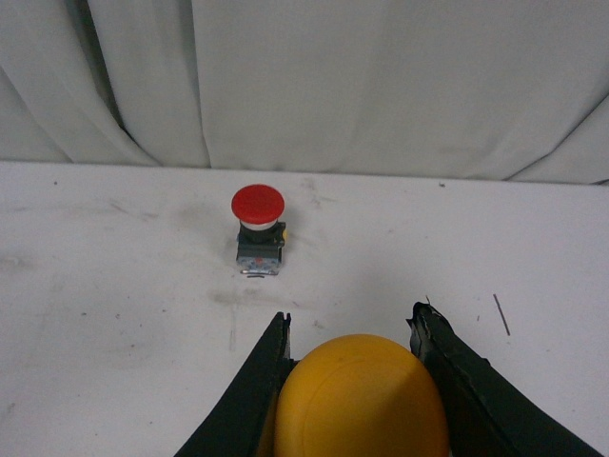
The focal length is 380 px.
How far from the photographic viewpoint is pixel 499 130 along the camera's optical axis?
352mm

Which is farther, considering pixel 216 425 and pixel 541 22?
pixel 541 22

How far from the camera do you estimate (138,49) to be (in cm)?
27.2

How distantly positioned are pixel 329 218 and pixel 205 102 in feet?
0.499

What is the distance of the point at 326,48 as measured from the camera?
27.5cm

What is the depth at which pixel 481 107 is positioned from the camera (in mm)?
327

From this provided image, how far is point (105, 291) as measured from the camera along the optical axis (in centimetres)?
30.2

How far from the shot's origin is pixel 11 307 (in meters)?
0.287

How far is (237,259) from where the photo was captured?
30.5 cm

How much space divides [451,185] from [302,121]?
0.184m

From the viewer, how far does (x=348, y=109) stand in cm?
32.5

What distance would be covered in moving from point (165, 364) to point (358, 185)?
0.248 m

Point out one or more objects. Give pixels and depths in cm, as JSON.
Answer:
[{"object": "yellow button", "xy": [360, 405], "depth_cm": 7.3}]

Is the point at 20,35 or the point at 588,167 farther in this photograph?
the point at 588,167

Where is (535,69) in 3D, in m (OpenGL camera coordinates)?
(0.183, 0.130, -0.298)

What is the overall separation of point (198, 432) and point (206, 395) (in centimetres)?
21.8

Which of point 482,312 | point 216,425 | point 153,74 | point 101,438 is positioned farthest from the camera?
point 482,312

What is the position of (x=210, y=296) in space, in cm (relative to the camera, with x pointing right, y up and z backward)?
(-7.6, -5.1, -30.6)
